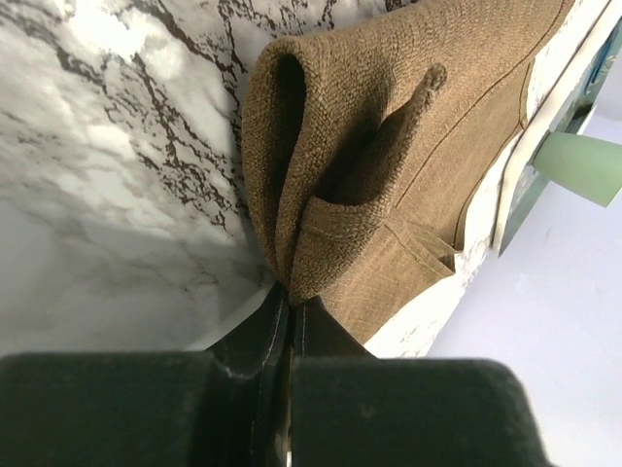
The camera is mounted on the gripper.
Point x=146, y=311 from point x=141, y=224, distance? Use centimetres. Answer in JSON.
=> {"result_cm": 3.1}
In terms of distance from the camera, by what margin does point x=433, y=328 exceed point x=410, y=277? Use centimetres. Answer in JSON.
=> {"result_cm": 39.9}
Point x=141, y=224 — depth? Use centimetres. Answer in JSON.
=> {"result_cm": 9.4}
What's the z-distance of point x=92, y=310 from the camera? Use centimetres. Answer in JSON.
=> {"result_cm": 9.6}
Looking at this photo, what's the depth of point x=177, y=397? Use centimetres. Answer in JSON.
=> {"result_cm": 3.2}
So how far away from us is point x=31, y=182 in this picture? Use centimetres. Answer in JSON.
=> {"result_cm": 7.0}
